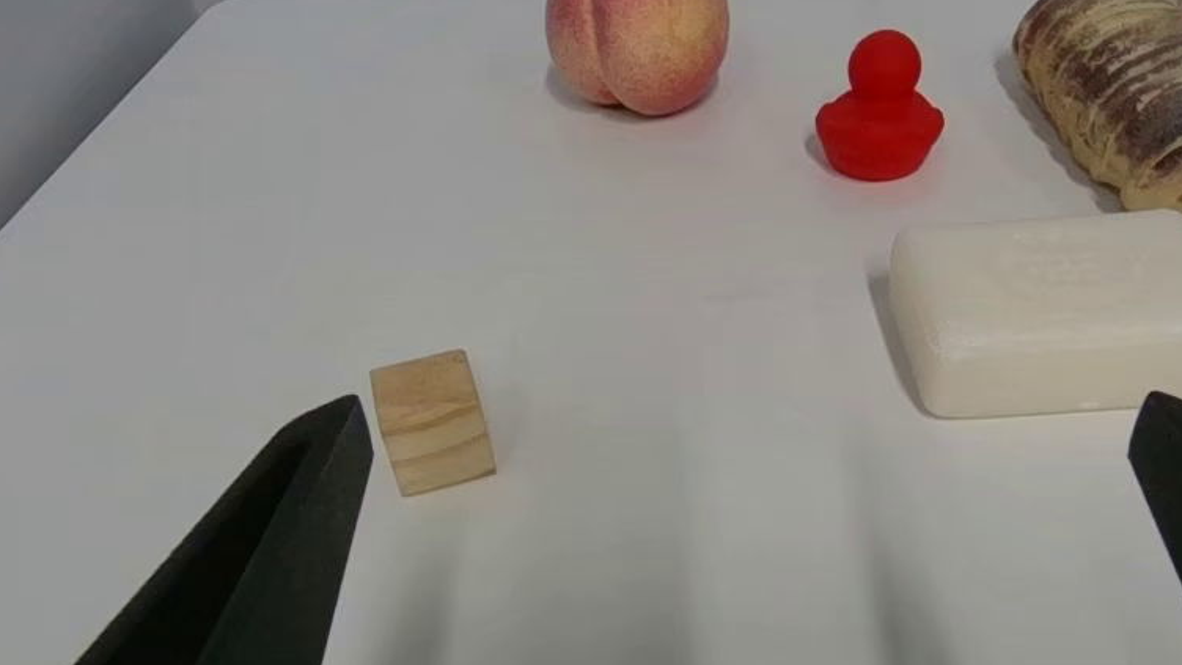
With the photo rotated by two full turns, is the white soap bar to the right or left of the red duck?
right

Starting at the small wood cube at pixel column 431, row 429 and applying the offset to the white soap bar twice, on which side of the white soap bar do you land, left or right?
right

With a horizontal ruler's zero at the left edge of the photo, which has the larger reading, the small wood cube at pixel column 431, row 429 or the red duck?
the red duck

